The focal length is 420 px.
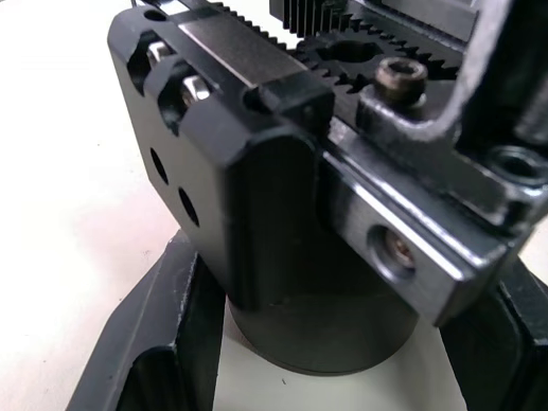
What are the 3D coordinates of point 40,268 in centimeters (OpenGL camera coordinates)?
(-5.8, -1.6, -10.6)

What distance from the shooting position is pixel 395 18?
6.8 centimetres

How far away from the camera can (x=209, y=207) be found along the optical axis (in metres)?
0.054

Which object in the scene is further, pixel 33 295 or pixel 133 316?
pixel 33 295

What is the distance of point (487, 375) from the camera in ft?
0.216

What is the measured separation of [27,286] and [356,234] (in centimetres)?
8.8

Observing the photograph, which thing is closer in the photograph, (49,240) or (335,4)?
(335,4)

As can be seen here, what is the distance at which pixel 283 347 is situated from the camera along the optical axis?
81mm

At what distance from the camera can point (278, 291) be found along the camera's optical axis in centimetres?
6.2

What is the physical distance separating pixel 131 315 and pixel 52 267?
5.5cm

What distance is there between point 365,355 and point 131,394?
4.7cm

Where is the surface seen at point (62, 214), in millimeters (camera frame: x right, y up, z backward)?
(-58, -2, -117)

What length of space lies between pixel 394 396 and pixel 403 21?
0.073 meters

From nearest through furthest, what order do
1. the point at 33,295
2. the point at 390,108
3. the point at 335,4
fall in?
the point at 390,108, the point at 335,4, the point at 33,295

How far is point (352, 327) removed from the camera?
74mm

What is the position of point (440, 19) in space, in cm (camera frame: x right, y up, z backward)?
(2.6, 2.9, -6.3)

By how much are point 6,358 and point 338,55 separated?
9.1 cm

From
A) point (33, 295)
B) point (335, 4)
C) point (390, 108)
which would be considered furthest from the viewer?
point (33, 295)

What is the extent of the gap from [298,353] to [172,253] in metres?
0.031

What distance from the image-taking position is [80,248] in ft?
0.357

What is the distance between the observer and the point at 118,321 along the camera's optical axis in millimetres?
63

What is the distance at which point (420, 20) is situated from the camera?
0.066 meters

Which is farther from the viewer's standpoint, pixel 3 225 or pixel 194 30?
pixel 3 225
